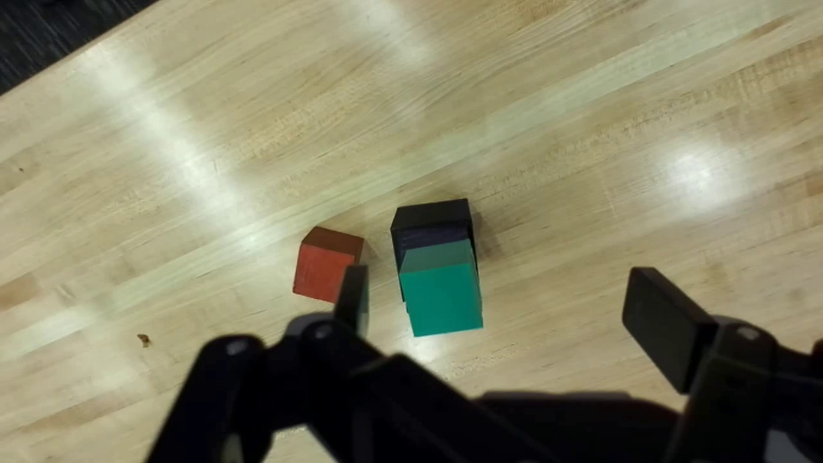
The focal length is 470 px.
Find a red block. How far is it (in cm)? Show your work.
Location: (324, 269)
Edges: (318, 299), (335, 231)
Apparent span = √((335 − 318)² + (299 − 231)²) = 70 px
Actual span ≈ 6.6 cm
Depth = focal length × actual span / apparent span = 470 × 6.6 / 70 = 44.3 cm
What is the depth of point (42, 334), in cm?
52.7
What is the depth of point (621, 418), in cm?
8.9
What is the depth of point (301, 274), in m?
0.419
